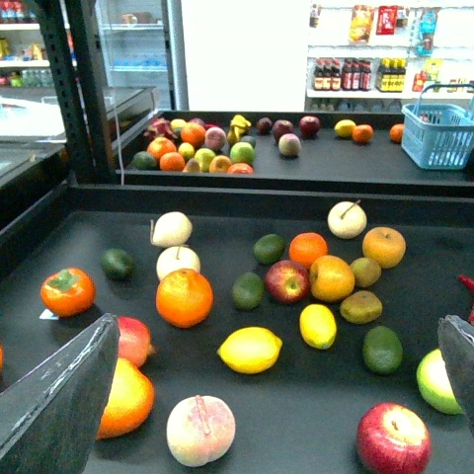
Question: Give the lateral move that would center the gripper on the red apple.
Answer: 16.5 cm to the right.

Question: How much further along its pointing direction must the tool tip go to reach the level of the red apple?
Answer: Approximately 20.4 cm.

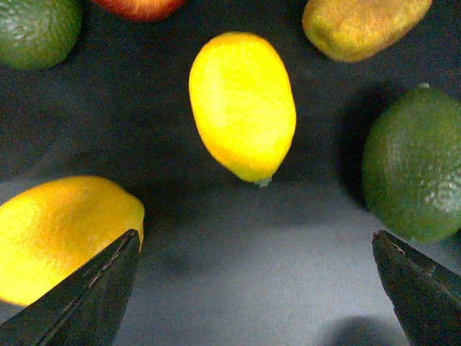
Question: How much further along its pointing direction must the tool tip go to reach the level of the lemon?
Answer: Approximately 5.5 cm.

